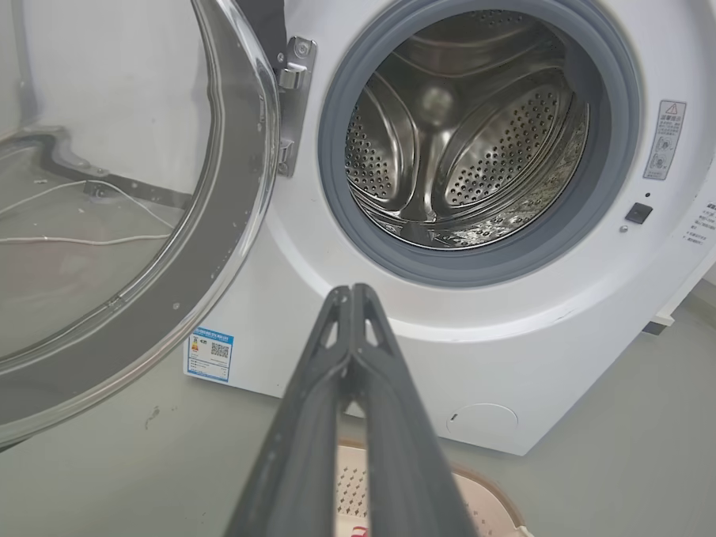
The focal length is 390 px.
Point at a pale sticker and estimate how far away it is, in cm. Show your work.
Location: (672, 107)
Endpoints: (656, 180), (674, 101)
Apparent size = √((674 − 656)² + (180 − 101)²) = 81 px
Actual size ≈ 8.2 cm
Depth = focal length × actual size / apparent size = 390 × 8.2 / 81 = 39.5 cm
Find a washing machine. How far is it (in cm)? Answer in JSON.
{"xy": [602, 141], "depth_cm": 41.9}
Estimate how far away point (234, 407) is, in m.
0.648
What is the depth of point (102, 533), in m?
0.464
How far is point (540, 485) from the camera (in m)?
0.685
